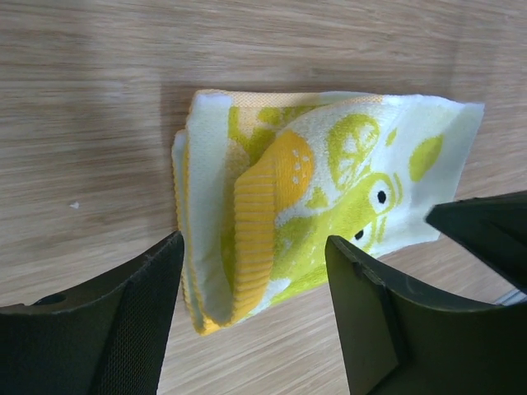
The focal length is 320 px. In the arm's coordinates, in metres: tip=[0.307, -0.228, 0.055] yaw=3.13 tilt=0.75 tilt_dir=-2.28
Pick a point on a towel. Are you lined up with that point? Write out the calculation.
Towel: at (278, 172)
Going straight down, the gripper lands at: (256, 238)
Error right in the picture ≈ 0.013 m
Error up in the picture ≈ 0.029 m
Picture right, in the arm's axes = (cos(yaw), sin(yaw)) = (cos(3.13), sin(3.13)) = (-1.000, 0.012)
Picture up, in the arm's axes = (-sin(yaw), cos(yaw)) = (-0.012, -1.000)
Move = error right * picture right + error up * picture up = 0.013 * (-1.000, 0.012) + 0.029 * (-0.012, -1.000) = (-0.013, -0.029) m
Goal = tip + move = (0.307, -0.228) + (-0.013, -0.029) = (0.294, -0.257) m
Distance to move = sqrt((-0.013)^2 + (-0.029)^2) = 0.032 m
Lined up (within 0.02 m)? 0.032 >= 0.02, so no
